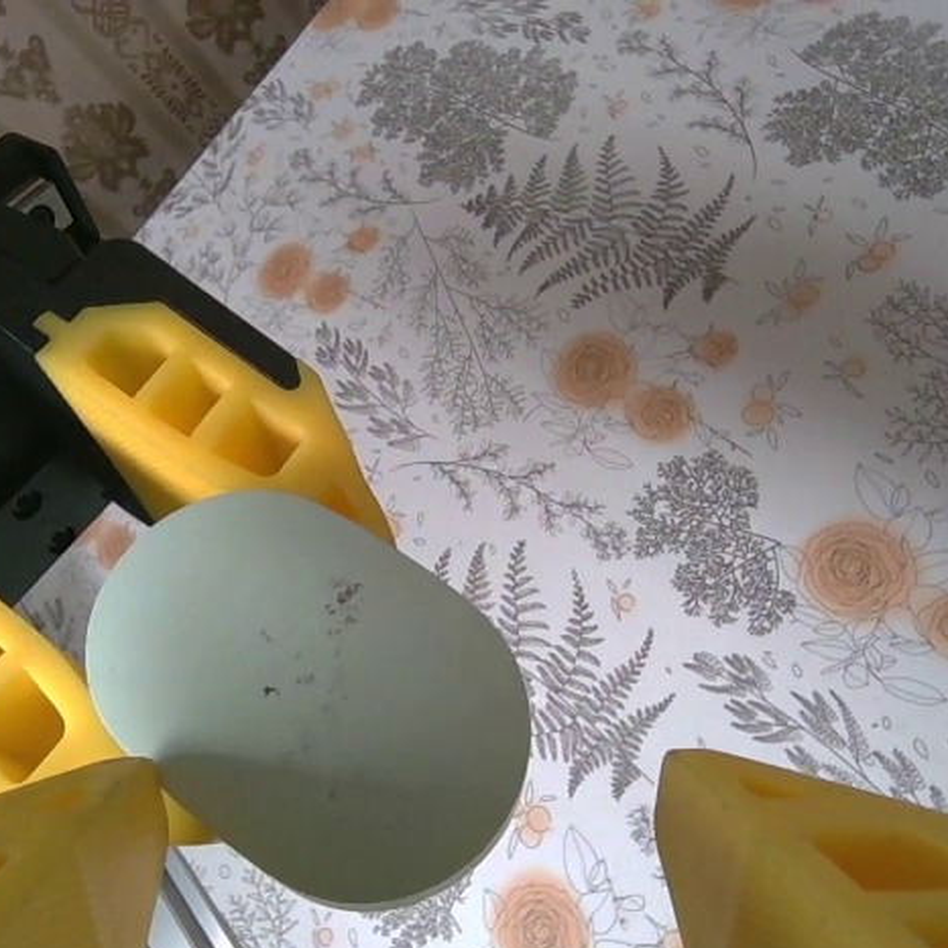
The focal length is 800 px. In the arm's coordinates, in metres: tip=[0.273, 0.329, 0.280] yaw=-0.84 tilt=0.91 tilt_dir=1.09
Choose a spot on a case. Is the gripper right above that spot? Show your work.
Case: pixel (304, 694)
Where the gripper would land: (412, 790)
Gap right in the picture ≈ -0.010 m
Gap up in the picture ≈ 0.010 m
Picture right, in the arm's axes = (cos(yaw), sin(yaw)) = (cos(-0.84), sin(-0.84)) = (0.667, -0.745)
Picture up, in the arm's axes = (-sin(yaw), cos(yaw)) = (0.745, 0.667)
Move = gap right × picture right + gap up × picture up = -0.010 × (0.667, -0.745) + 0.010 × (0.745, 0.667) = (0.001, 0.014) m
New position = tip + move = (0.273, 0.329) + (0.001, 0.014) = (0.274, 0.343) m
Length of the move = √(0.001² + 0.014²) = 0.014 m
Lined up (within 0.02 m)? 0.014 < 0.02, so yes
